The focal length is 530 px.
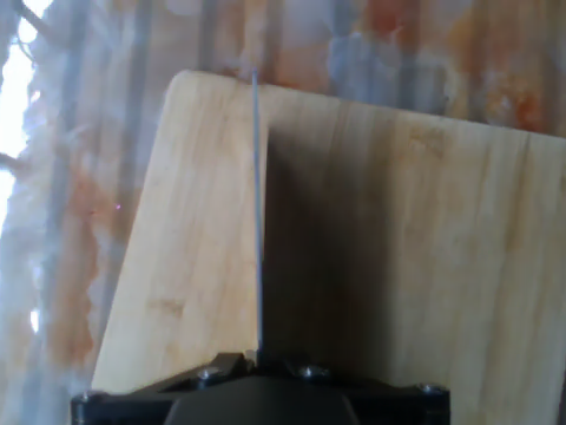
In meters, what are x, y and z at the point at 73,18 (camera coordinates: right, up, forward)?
(-0.128, 0.119, 0.324)

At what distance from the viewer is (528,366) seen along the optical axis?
27.3 centimetres

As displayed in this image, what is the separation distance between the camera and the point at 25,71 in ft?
1.053

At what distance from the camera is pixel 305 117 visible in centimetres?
29.3

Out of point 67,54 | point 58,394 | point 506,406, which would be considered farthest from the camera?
point 67,54

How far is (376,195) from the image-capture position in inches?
11.28

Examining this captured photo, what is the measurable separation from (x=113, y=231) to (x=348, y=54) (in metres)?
0.172

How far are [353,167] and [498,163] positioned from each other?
2.99 inches

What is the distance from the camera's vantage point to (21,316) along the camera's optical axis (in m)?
0.304

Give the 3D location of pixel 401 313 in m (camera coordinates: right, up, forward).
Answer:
(0.061, -0.052, 0.279)

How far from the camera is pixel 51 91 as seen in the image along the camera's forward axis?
319mm

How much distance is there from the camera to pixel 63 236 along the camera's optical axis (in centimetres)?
30.8

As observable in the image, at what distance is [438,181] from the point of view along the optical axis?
0.286m

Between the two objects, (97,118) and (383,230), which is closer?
(383,230)

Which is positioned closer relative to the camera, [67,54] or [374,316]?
[374,316]

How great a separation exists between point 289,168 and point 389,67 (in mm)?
87

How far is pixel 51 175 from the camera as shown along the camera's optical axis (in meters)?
0.313

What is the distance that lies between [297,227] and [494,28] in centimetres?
16.4

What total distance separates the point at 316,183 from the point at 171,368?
0.124 metres

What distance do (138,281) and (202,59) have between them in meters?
0.136

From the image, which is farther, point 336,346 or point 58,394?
point 58,394

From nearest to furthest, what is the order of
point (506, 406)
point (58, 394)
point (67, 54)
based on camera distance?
point (506, 406), point (58, 394), point (67, 54)

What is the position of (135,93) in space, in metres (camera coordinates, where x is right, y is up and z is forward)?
(-0.088, 0.071, 0.316)
